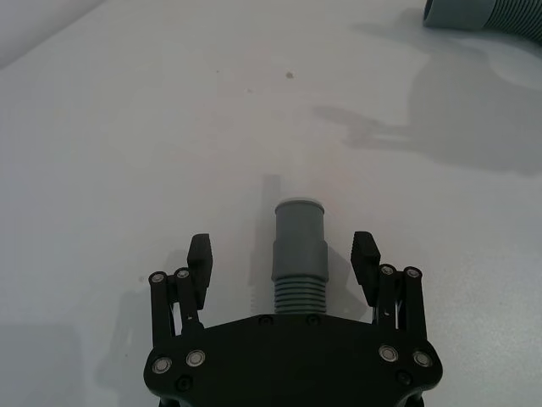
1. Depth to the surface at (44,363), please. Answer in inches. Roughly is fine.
7 in
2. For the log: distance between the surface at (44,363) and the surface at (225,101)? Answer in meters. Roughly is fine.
0.19 m
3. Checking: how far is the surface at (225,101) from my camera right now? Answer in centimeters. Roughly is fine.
24 cm
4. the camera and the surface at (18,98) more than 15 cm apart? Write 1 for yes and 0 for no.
1
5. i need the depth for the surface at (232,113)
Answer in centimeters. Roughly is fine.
23 cm
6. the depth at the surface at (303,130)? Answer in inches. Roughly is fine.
9 in
